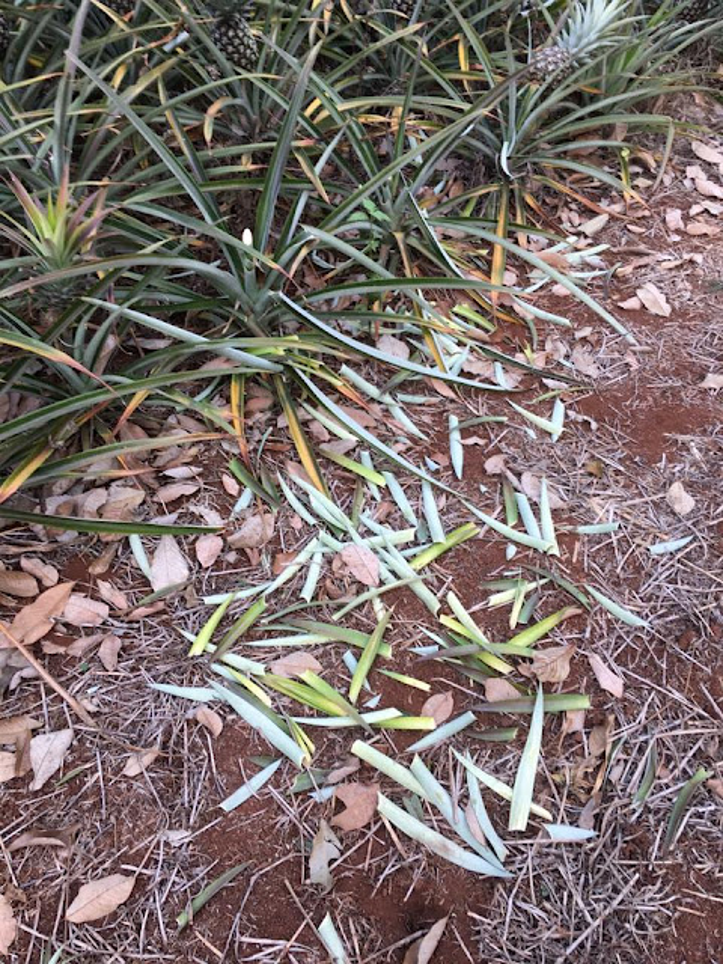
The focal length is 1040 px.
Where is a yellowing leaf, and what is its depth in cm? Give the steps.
Pixel: (100, 898)
Edges: (65, 918), (134, 878)
Size in the image = √((134 − 65)² + (918 − 878)²) = 80 px
Actual size ≈ 10.9 cm
Distance from the camera = focal length × actual size / size in the image = 1040 × 10.9 / 80 = 141.7 cm
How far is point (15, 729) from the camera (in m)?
1.559
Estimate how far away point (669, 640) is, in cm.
169.8
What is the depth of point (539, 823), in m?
1.515
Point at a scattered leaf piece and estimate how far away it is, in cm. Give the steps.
Pixel: (45, 838)
Edges: (8, 847), (77, 830)
Size in the image = √((77 − 8)² + (847 − 830)²) = 71 px
Actual size ≈ 10.1 cm
Distance from the camera = focal length × actual size / size in the image = 1040 × 10.1 / 71 = 147.9 cm
